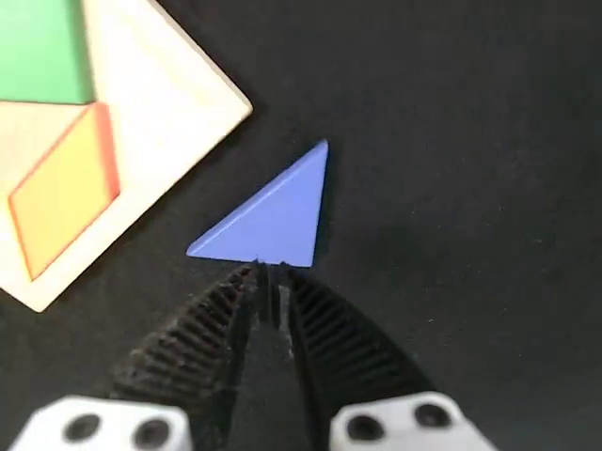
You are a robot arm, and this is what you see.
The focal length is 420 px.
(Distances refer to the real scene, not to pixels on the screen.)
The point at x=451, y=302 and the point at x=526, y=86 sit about 3.5 inches from each other.
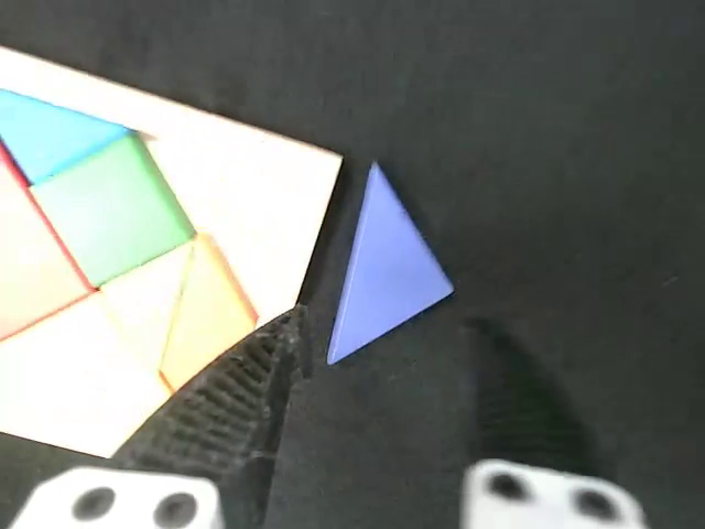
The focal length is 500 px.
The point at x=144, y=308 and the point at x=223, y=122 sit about 2.4 inches from each other.
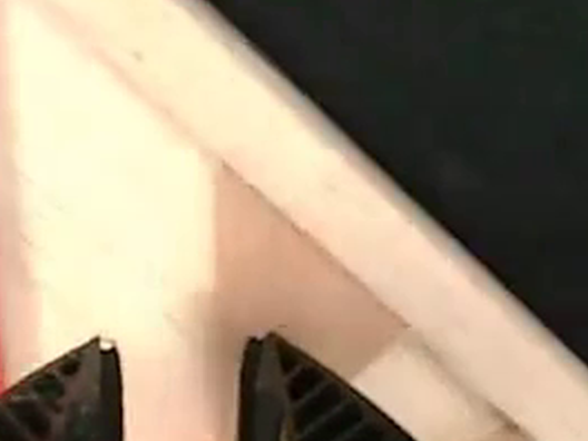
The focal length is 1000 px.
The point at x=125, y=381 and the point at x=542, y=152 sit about 2.5 inches from each other.
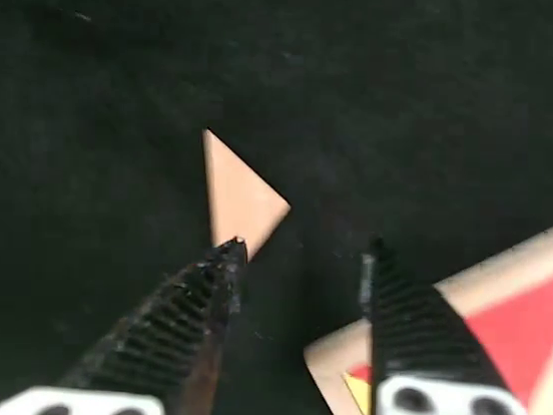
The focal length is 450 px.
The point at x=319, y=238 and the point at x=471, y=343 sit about 2.9 inches from each other.
